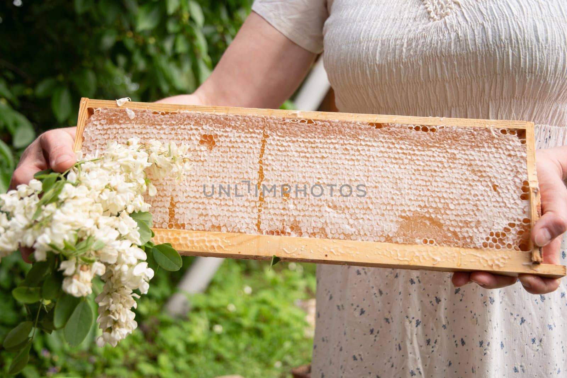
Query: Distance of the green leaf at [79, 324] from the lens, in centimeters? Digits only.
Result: 52.2
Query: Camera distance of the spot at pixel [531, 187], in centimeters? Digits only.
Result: 61.6
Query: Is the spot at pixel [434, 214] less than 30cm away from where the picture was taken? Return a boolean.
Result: false
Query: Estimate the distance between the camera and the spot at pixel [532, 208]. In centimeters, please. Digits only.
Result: 61.5
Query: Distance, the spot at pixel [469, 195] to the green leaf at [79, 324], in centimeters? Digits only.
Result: 40.6
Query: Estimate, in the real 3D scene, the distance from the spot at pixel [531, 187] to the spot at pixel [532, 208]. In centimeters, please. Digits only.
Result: 2.1
